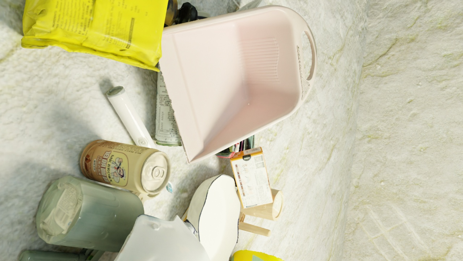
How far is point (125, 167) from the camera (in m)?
0.41
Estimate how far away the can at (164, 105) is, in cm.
55.8
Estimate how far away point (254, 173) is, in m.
0.75
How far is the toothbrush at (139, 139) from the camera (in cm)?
53.6
